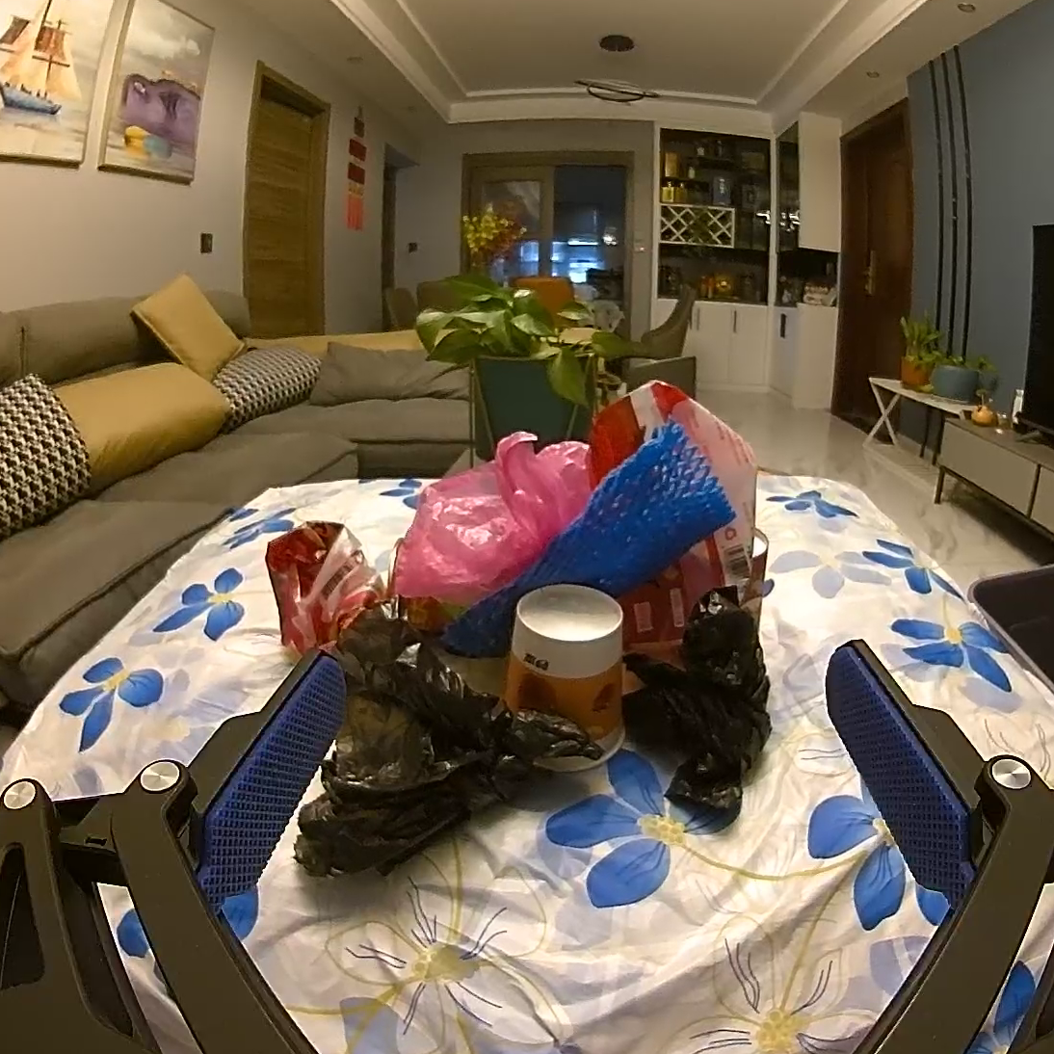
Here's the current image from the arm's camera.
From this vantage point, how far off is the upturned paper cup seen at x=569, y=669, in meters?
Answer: ~0.258 m.
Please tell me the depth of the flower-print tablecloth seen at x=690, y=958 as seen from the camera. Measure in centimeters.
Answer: ~17.4 cm.
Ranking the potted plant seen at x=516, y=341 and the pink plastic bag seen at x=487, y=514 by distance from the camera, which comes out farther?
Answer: The potted plant.
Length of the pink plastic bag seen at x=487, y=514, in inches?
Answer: ~4.9 in.
